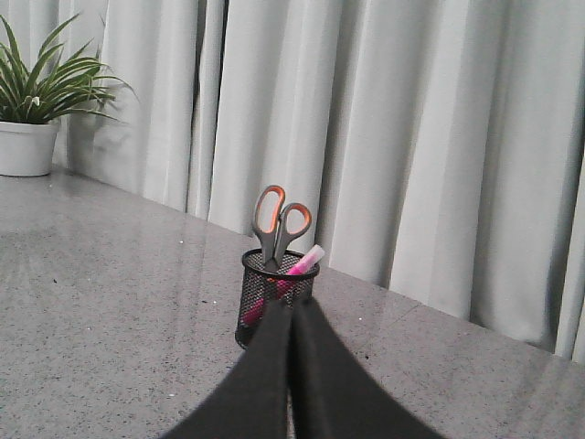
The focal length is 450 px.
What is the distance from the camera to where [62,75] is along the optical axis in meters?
1.081

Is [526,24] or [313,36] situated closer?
[526,24]

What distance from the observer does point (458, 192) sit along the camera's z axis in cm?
65.7

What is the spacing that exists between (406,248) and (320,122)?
26.3 centimetres

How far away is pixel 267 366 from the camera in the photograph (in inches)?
3.16

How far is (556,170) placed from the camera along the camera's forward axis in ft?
2.022

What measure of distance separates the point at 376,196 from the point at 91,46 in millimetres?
850

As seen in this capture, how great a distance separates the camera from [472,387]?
0.491m

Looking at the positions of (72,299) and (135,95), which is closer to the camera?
(72,299)

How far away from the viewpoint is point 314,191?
2.658ft

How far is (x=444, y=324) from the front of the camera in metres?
0.633

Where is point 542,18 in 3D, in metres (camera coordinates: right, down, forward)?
(0.335, -0.260, 0.613)

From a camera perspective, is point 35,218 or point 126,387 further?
point 35,218

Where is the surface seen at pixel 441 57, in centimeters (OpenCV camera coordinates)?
(21.3, -22.3, 65.8)

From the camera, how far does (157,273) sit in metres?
0.654

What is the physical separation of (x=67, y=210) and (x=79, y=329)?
474mm

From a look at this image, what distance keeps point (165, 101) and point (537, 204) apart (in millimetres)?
771
